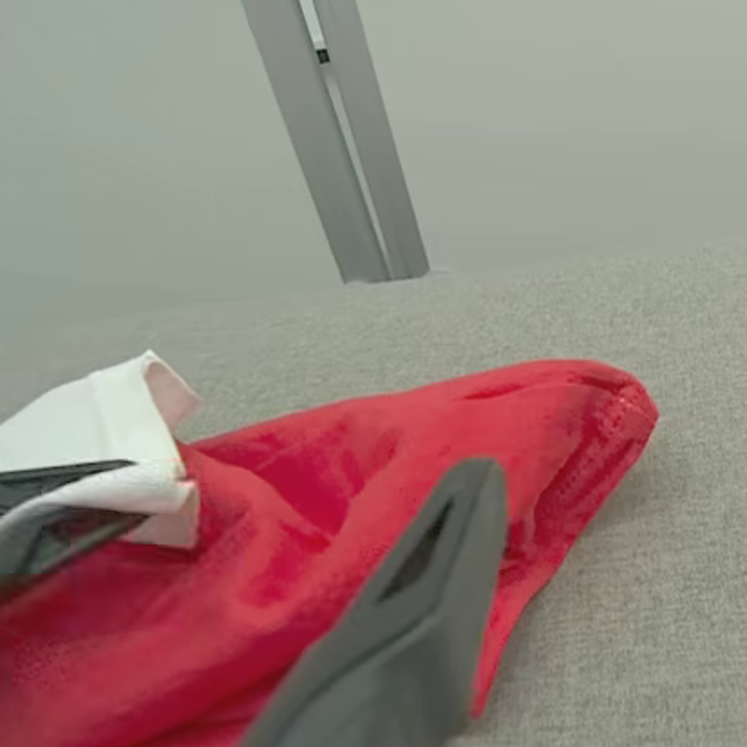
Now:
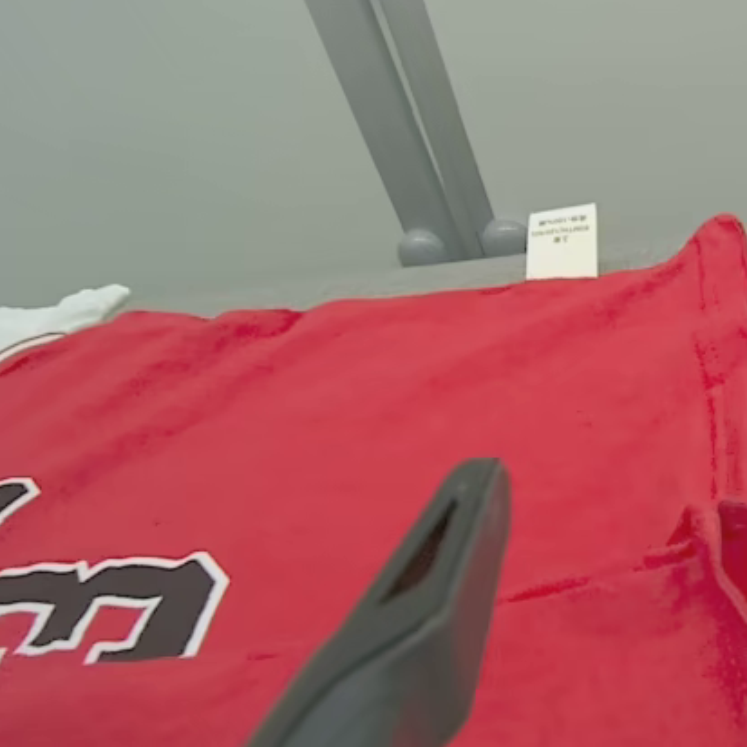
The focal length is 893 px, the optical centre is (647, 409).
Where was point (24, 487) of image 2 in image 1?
hidden
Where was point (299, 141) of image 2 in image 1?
[250, 201]
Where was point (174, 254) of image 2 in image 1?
[112, 308]
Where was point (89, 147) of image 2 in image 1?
[37, 206]
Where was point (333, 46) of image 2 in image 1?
[290, 116]
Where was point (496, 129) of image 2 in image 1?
[435, 191]
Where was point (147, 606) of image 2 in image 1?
hidden
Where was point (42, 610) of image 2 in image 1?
hidden
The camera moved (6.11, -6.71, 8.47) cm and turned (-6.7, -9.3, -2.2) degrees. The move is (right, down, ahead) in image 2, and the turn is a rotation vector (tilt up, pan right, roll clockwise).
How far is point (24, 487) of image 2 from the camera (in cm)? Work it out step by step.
In image 1: hidden, so can't triangulate
Depth by eye: about 27.5 cm
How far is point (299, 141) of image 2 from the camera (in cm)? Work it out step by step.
In image 1: (250, 201)
Lens distortion: small
With the camera's turn undone = (250, 201) rotated by (6.7, 9.3, 2.2) degrees = (413, 90)
Parallax in x = 413 - 299 = 114 px
Pixels from centre = 413 - 647 = -234 px
Depth = (focal length * move right - pixels from centre * move ahead) / parallax = (893 * 6.11 - (-234) * 8.47) / 114 = (5456.23 - (-1981.98)) / 114 = 7438.21 / 114 = 65.2 cm
